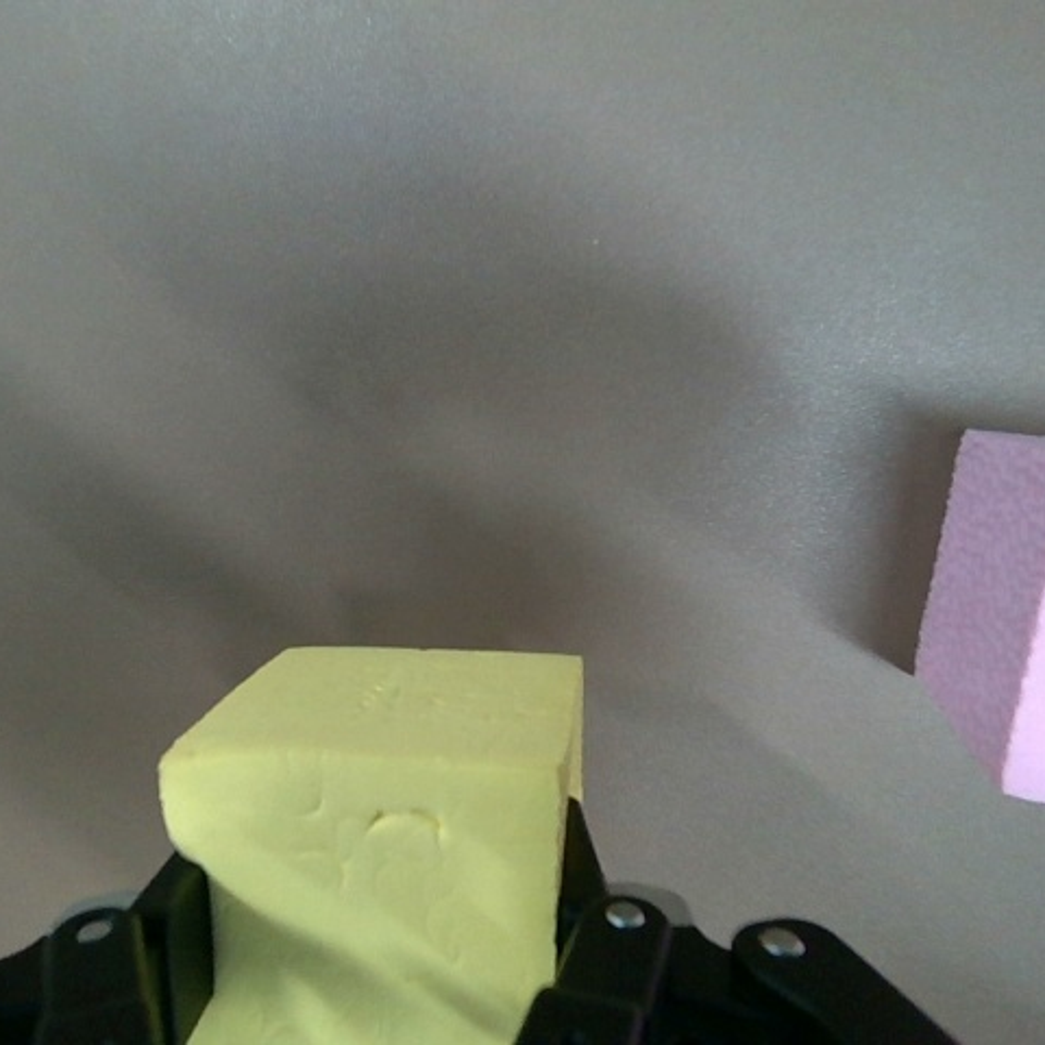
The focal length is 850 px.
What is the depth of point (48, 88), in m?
0.224
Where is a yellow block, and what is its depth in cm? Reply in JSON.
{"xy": [364, 800], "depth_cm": 11.6}
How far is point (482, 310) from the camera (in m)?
0.206
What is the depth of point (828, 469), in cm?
19.3
